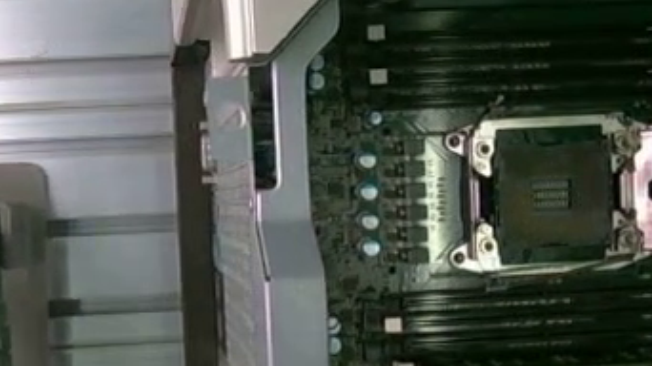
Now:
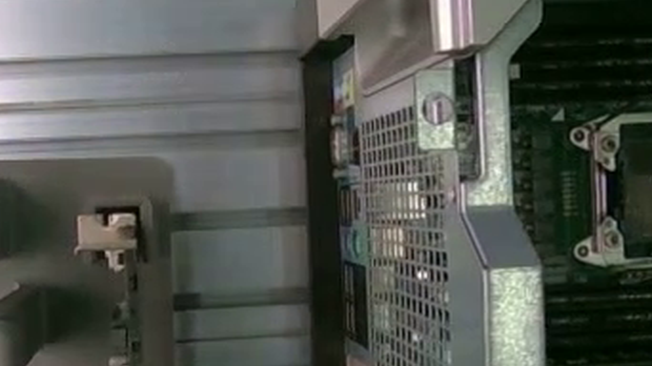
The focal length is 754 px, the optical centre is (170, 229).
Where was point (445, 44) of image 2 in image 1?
[234, 52]
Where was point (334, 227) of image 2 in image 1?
[207, 233]
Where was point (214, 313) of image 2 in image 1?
[93, 319]
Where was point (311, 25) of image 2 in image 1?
[172, 31]
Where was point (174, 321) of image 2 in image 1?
[49, 327]
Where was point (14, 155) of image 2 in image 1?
out of view
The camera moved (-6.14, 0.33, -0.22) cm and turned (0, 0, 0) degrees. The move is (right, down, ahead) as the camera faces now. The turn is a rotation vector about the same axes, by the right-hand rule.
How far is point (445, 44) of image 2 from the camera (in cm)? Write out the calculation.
Match in image 1: (234, 52)
Lens distortion: small
Corrected for the turn = (234, 52) rotated by (0, 0, 0) degrees = (234, 52)
Disparity in x = 234 - 445 = -211 px
Pixels from centre = 234 - 170 = 64 px
Depth = (focal length * move right - pixels from centre * move ahead) / disparity = (754 * (-6.14) - 64 * (-0.22)) / (-211) = (-4629.56 - (-14.08)) / (-211) = -4615.48 / (-211) = 21.9 cm
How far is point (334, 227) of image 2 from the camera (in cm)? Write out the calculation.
Match in image 1: (207, 233)
Lens distortion: small
Corrected for the turn = (207, 233) rotated by (0, 0, 0) degrees = (207, 233)
Disparity in x = 207 - 334 = -127 px
Pixels from centre = 207 - 170 = 37 px
Depth = (focal length * move right - pixels from centre * move ahead) / disparity = (754 * (-6.14) - 37 * (-0.22)) / (-127) = (-4629.56 - (-8.14)) / (-127) = -4621.42 / (-127) = 36.4 cm
